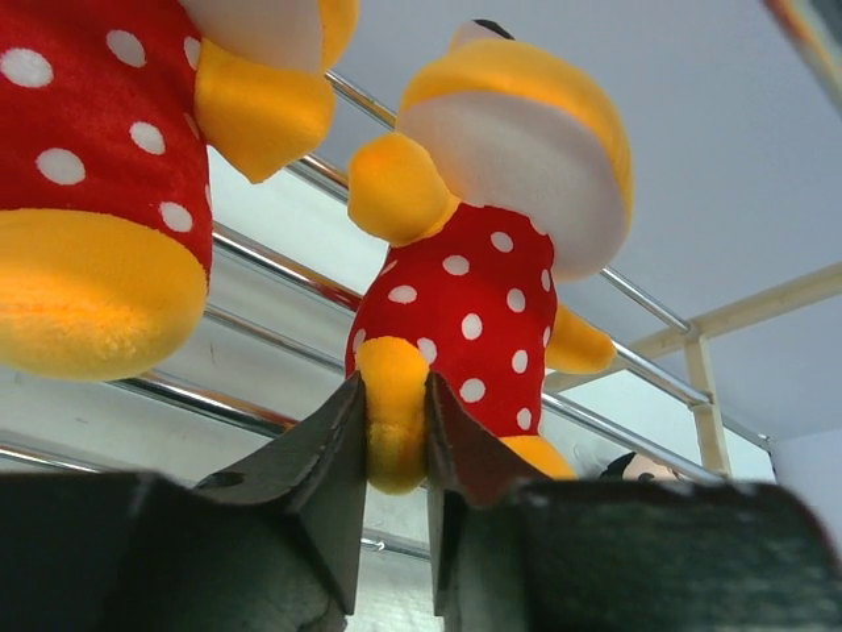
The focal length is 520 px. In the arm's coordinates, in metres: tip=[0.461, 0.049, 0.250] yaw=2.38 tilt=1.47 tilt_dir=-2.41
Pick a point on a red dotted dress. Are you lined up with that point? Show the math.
Red dotted dress: at (466, 292)
Spot straight below the gripper: (400, 381)
Offset right in the image ~ 0.009 m
Offset up in the image ~ 0.024 m
Image right, in the arm's axes = (cos(yaw), sin(yaw)) = (cos(2.38), sin(2.38)) = (-0.724, 0.690)
Image up, in the arm's axes = (-sin(yaw), cos(yaw)) = (-0.690, -0.724)
Move = offset right * image right + offset up * image up = 0.009 * (-0.724, 0.690) + 0.024 * (-0.690, -0.724) = (-0.023, -0.011) m
New position = tip + move = (0.461, 0.049) + (-0.023, -0.011) = (0.438, 0.038) m
Distance to move = sqrt((-0.023)**2 + (-0.011)**2) = 0.025 m
Lined up (within 0.02 m)? 0.025 >= 0.02, so no
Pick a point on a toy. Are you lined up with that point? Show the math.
Toy: at (119, 91)
Spot straight below the gripper: (400, 381)
Offset right in the image ~ -0.089 m
Offset up in the image ~ 0.038 m
Image right, in the arm's axes = (cos(yaw), sin(yaw)) = (cos(2.38), sin(2.38)) = (-0.724, 0.690)
Image up, in the arm's axes = (-sin(yaw), cos(yaw)) = (-0.690, -0.724)
Move = offset right * image right + offset up * image up = -0.089 * (-0.724, 0.690) + 0.038 * (-0.690, -0.724) = (0.038, -0.089) m
New position = tip + move = (0.461, 0.049) + (0.038, -0.089) = (0.499, -0.040) m
Distance to move = sqrt(0.038**2 + (-0.089)**2) = 0.097 m
Lined up (within 0.02 m)? 0.097 >= 0.02, so no
